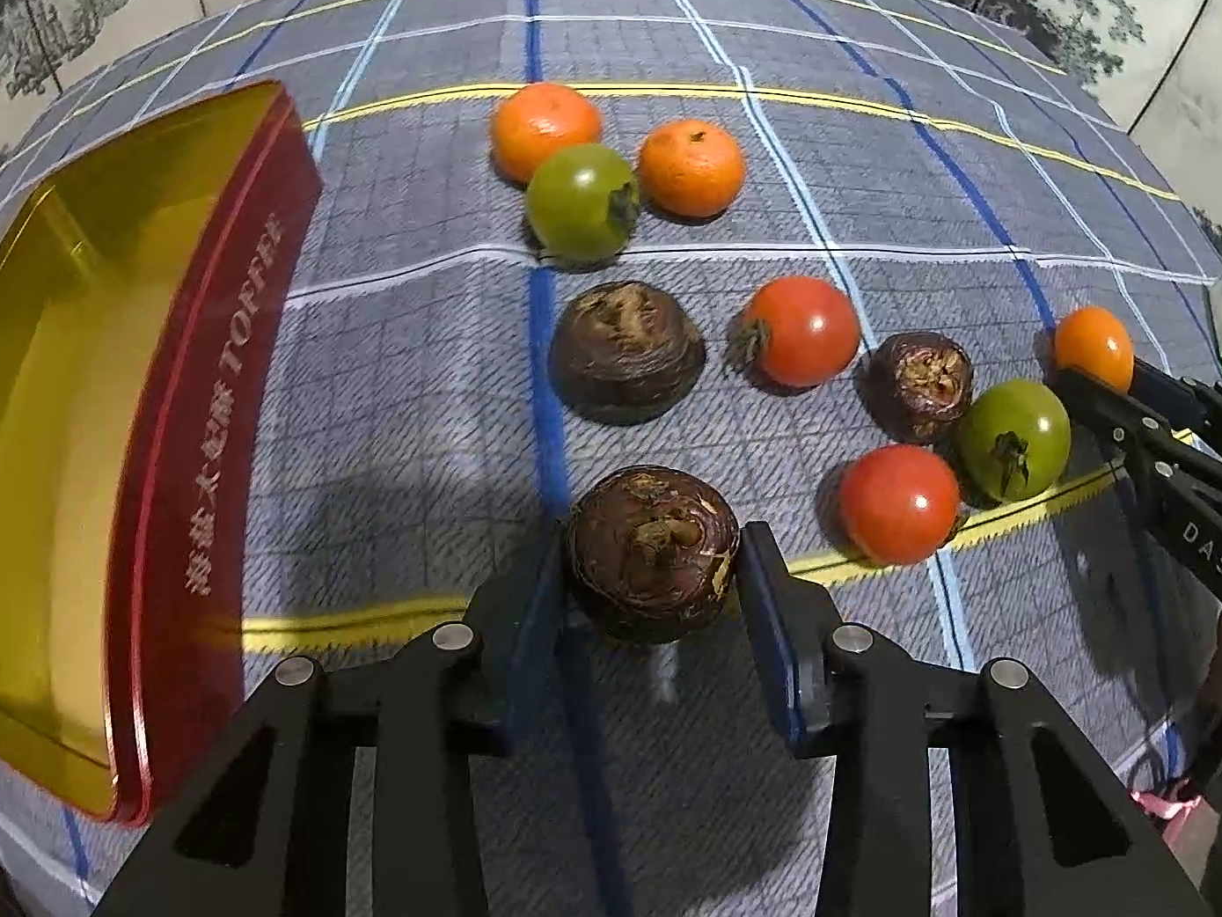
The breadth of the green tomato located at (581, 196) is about 3 centimeters.
